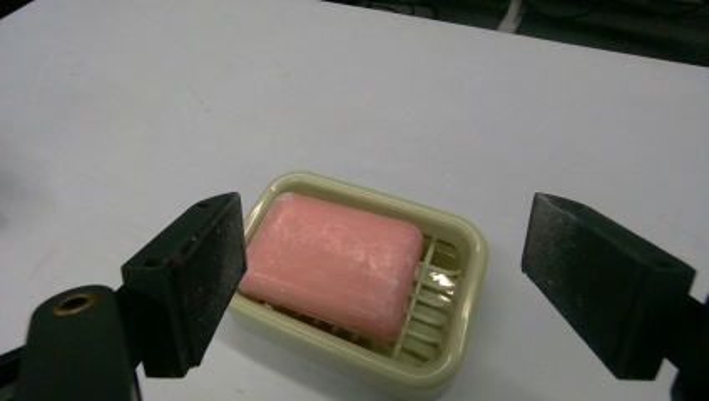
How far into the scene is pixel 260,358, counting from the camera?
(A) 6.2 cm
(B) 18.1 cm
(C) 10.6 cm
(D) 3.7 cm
B
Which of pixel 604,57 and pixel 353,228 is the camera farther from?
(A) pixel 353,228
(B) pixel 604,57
B
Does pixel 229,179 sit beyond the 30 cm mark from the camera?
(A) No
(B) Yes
A
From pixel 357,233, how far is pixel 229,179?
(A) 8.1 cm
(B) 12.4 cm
B
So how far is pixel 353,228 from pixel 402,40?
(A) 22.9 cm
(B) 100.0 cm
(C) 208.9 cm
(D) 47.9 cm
A
